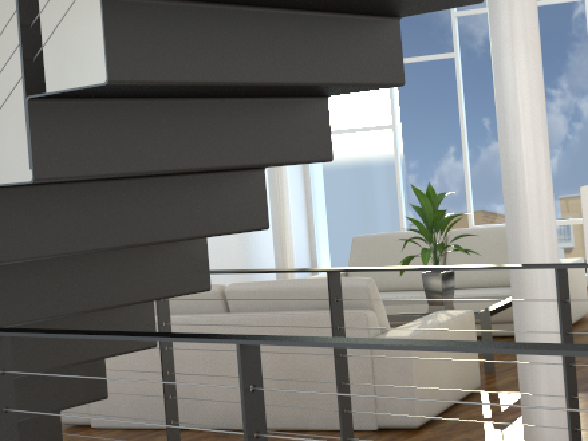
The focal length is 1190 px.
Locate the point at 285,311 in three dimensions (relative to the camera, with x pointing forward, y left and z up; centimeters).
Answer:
(458, 3, -35)

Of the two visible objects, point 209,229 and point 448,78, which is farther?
point 448,78

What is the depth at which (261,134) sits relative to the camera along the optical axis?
2849 mm

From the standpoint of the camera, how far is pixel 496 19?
345 centimetres

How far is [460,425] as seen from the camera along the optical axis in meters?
4.38

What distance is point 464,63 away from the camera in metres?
8.81

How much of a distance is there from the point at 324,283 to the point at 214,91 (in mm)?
2041

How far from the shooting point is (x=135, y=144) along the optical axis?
2557 millimetres

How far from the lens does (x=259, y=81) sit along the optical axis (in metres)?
2.49

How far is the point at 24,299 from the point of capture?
9.58ft

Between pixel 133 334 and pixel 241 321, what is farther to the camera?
pixel 241 321

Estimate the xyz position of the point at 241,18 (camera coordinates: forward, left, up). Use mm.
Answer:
(2456, 108, 420)

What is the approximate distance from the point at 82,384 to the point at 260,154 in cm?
118

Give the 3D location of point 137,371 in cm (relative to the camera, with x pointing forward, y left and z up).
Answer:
(485, 63, -61)

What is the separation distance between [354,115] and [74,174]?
688 centimetres

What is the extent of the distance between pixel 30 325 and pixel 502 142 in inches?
56.5

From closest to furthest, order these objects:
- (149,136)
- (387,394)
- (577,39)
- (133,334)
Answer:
(133,334), (149,136), (387,394), (577,39)

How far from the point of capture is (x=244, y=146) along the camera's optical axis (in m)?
2.80

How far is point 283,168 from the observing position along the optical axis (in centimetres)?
837

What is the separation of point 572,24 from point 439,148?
135 centimetres

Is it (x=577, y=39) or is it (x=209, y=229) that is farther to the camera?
(x=577, y=39)

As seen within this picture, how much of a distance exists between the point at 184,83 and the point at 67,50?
14.9 feet

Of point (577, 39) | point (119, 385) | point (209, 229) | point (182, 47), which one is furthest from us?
point (577, 39)
